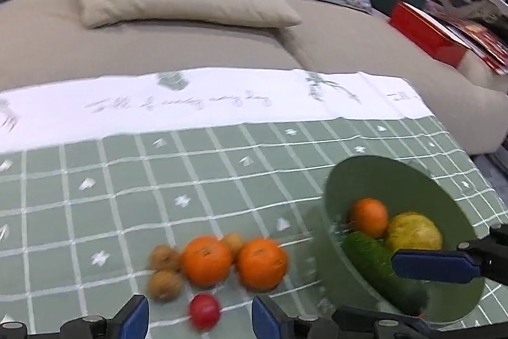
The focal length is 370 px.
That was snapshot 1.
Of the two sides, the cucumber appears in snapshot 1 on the right.
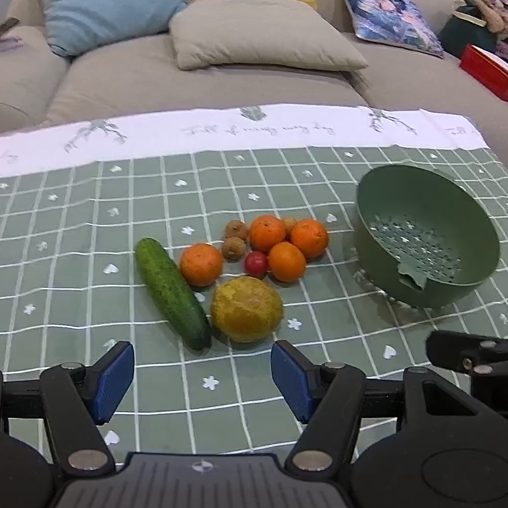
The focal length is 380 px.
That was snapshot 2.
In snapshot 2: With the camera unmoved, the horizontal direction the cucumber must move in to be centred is right.
